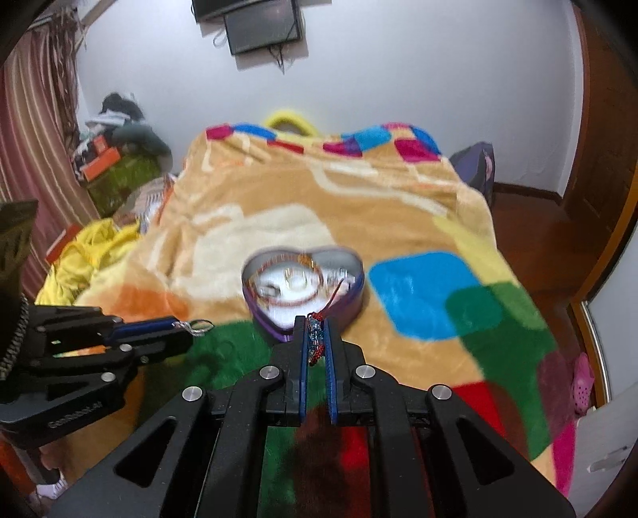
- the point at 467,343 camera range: 150 millimeters
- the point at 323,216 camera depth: 302 millimeters
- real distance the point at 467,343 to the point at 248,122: 1533 millimeters
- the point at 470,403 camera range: 113 millimeters
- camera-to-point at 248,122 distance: 1280 millimeters
